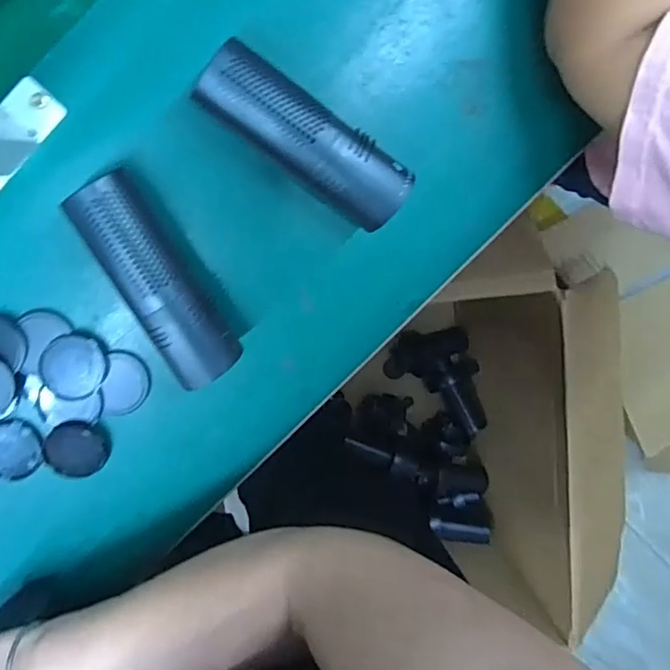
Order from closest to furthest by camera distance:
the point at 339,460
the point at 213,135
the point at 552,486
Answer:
the point at 213,135 → the point at 552,486 → the point at 339,460

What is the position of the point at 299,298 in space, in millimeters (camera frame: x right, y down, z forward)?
(-32, -34, 438)

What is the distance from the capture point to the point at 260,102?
32.4 centimetres

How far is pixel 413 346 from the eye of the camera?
123.3cm

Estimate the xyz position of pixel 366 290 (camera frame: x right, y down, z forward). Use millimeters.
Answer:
(23, -40, 438)

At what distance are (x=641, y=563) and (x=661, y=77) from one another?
1.564 meters

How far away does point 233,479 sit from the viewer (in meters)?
0.462

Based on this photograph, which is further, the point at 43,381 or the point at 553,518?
the point at 553,518

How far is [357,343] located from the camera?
1.468 feet

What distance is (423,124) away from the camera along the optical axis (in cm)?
40.6

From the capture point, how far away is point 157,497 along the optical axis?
1.498 feet

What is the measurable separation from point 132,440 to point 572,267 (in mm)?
950

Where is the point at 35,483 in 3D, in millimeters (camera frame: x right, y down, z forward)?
(-251, 120, 435)

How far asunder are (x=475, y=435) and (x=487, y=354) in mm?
194

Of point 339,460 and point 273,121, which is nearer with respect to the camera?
point 273,121

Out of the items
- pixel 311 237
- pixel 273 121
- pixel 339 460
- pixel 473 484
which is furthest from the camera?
pixel 473 484

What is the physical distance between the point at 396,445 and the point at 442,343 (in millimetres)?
244

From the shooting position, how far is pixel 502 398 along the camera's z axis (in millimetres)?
1146

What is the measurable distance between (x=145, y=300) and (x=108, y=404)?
115 millimetres

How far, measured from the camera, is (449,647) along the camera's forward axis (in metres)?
0.254

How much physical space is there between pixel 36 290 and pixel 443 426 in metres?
1.026

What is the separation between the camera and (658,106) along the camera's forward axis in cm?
32.0

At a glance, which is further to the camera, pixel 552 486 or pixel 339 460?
pixel 339 460
